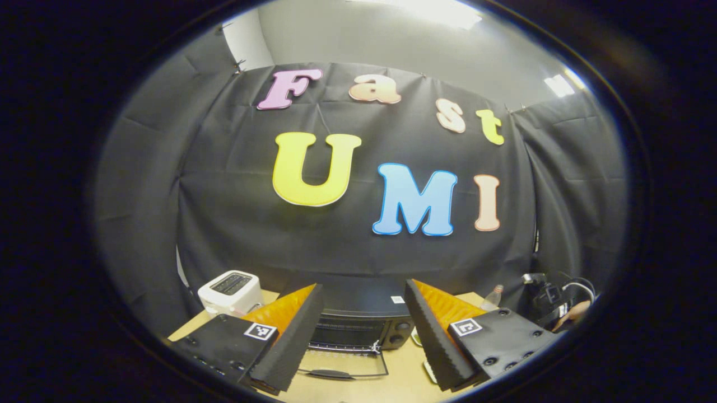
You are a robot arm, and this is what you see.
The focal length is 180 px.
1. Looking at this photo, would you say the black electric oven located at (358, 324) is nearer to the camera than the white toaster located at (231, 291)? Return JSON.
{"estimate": false}
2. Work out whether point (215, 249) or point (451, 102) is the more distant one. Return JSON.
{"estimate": "point (451, 102)"}
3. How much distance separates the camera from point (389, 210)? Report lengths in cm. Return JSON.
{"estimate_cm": 69.0}
